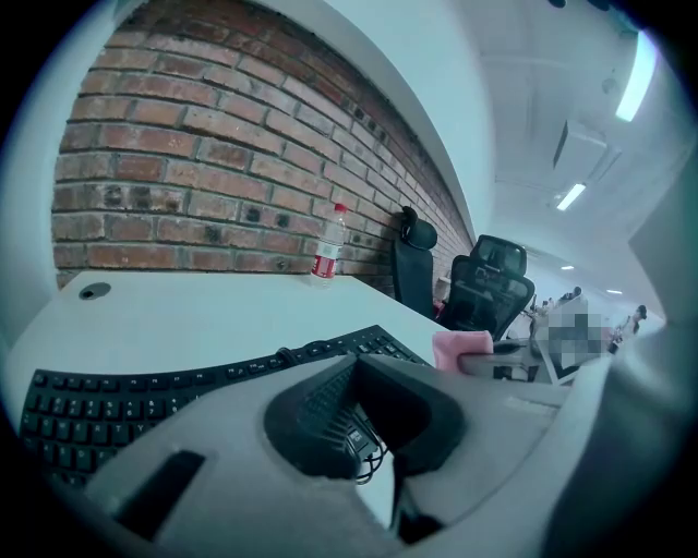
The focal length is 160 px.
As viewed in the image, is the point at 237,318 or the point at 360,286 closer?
the point at 237,318

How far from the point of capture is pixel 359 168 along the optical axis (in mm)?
499

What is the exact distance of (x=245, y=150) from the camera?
10.77 inches

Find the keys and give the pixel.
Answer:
[131, 397]

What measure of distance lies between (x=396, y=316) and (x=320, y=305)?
190mm

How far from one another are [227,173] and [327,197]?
0.910 feet

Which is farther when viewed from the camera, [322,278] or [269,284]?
[322,278]

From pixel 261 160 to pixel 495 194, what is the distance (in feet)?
14.231

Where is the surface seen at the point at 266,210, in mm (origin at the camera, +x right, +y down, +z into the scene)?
(-213, -162, 364)

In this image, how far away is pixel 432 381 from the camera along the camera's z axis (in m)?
0.061

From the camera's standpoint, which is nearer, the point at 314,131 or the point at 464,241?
the point at 314,131

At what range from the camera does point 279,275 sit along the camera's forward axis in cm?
44.6

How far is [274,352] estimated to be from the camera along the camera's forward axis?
0.187 meters

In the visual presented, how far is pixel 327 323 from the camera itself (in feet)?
0.949

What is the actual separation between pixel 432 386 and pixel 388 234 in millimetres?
745

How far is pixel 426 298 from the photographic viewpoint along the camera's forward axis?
802 mm

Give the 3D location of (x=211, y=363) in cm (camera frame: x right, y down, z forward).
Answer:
(-15.5, 9.5, 13.5)

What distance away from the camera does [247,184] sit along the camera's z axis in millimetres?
308
